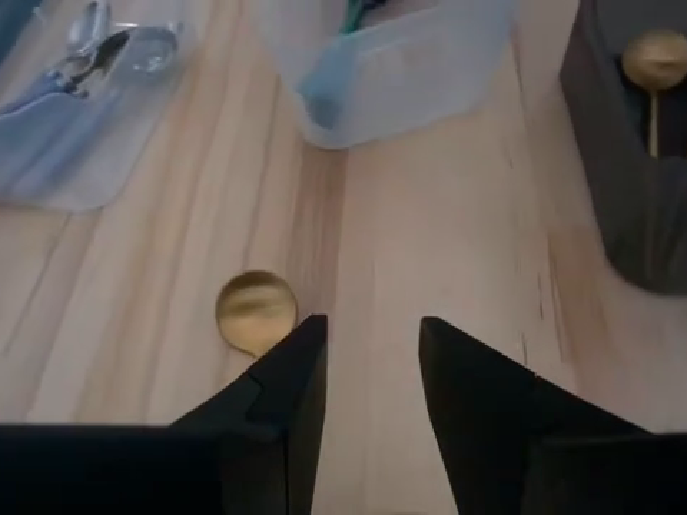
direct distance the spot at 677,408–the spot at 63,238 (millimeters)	325
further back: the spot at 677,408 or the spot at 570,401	spot at 677,408
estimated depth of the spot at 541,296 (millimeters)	232
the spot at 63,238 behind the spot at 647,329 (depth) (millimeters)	47
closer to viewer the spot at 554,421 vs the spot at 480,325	spot at 554,421
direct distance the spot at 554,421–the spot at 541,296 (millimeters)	185
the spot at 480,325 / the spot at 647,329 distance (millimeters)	79
